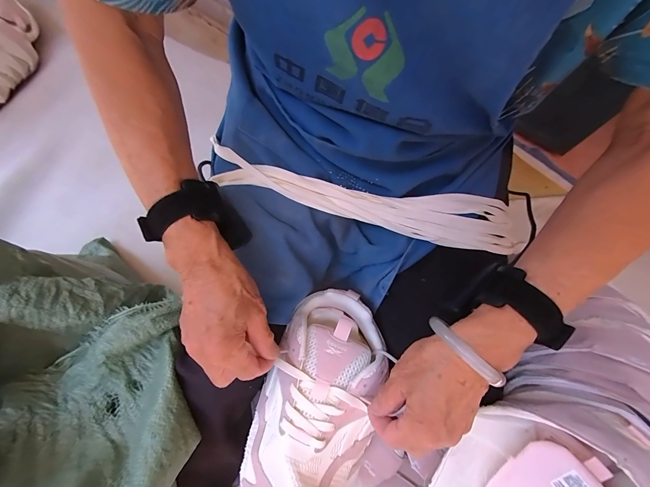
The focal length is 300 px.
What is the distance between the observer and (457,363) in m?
0.220

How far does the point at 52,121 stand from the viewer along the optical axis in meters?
0.828

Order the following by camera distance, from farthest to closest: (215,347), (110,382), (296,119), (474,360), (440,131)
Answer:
1. (110,382)
2. (296,119)
3. (440,131)
4. (215,347)
5. (474,360)

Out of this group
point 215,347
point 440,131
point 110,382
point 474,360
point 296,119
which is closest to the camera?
point 474,360

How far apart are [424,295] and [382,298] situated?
0.176 ft

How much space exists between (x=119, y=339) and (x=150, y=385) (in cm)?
6.8

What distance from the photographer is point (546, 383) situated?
0.280 m

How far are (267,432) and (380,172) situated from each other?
297 millimetres

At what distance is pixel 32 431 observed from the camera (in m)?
0.346

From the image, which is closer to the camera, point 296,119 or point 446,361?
point 446,361

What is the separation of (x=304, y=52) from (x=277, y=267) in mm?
202

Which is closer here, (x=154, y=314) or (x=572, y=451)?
(x=572, y=451)

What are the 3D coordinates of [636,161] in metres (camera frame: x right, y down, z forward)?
(0.216, -0.057, 0.211)

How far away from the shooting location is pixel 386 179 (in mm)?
344

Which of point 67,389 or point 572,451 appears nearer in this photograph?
point 572,451

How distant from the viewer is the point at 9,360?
0.399m

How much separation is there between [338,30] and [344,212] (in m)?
0.172

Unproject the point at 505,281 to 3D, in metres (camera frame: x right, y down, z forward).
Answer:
(0.137, 0.029, 0.231)

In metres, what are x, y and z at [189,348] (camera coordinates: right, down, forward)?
(-0.111, 0.086, 0.249)

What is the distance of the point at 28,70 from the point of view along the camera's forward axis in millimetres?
844

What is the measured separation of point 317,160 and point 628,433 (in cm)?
35.3

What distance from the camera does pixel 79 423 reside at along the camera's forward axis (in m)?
0.359

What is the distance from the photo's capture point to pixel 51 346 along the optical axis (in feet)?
1.401
